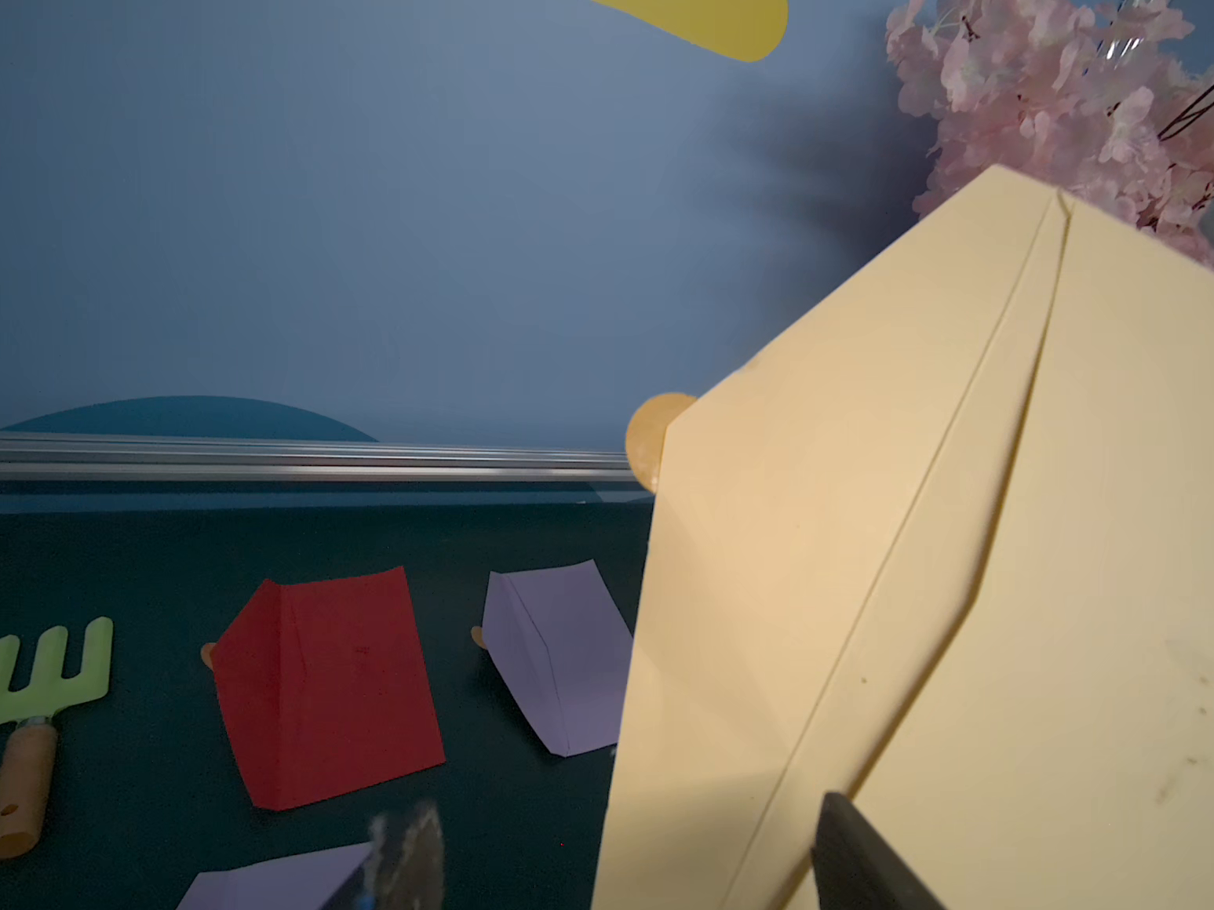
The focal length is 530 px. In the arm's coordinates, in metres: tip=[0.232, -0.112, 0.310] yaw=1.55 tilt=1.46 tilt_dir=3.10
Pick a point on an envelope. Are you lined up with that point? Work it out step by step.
Envelope: pixel (1013, 508)
Spot straight below the gripper: (629, 806)
Gap right in the image ≈ 0.068 m
Gap up in the image ≈ 0.038 m
Image right, in the arm's axes = (cos(yaw), sin(yaw)) = (cos(1.55), sin(1.55)) = (0.021, 1.000)
Image up, in the arm's axes = (-sin(yaw), cos(yaw)) = (-1.000, 0.021)
Move = gap right × image right + gap up × image up = 0.068 × (0.021, 1.000) + 0.038 × (-1.000, 0.021) = (-0.037, 0.069) m
Goal = tip + move = (0.232, -0.112) + (-0.037, 0.069) = (0.195, -0.043) m
Distance to move = √((-0.037)² + 0.069²) = 0.078 m
Lined up (within 0.02 m)? 0.078 ≥ 0.02, so no
